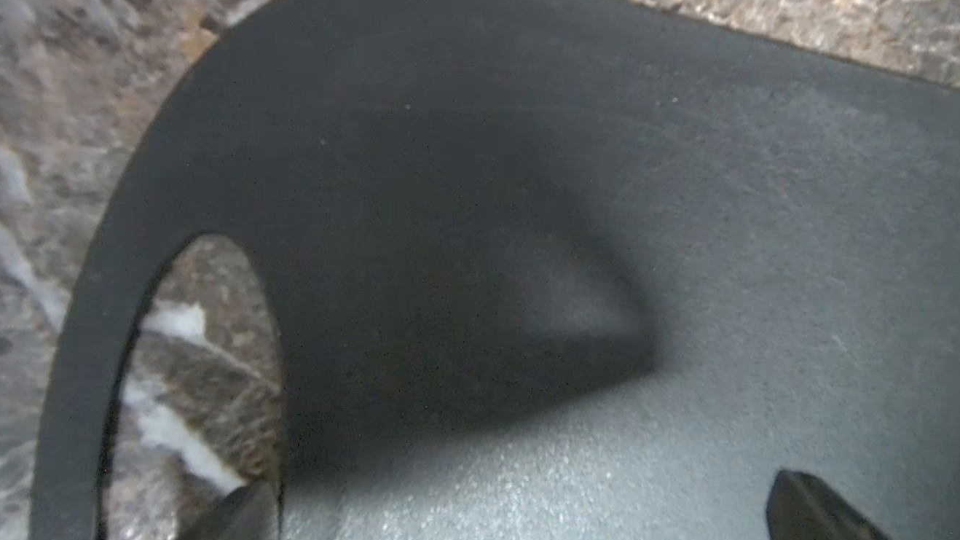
Operator: For alignment with the cutting board @ (x=806, y=229), is a left correction of the hand required?
Robot: nope
Operator: Up-down offset from the TCP line to the cutting board @ (x=806, y=229), per the wrist camera in cm? Answer in a sentence.
Robot: The up/down move of the end effector in its own frame that lines it up with the cutting board @ (x=806, y=229) is 3.1 centimetres up.
Operator: Does the TCP fall short of the cutting board @ (x=806, y=229) after 8.1 centimetres along its heading?
Robot: nope
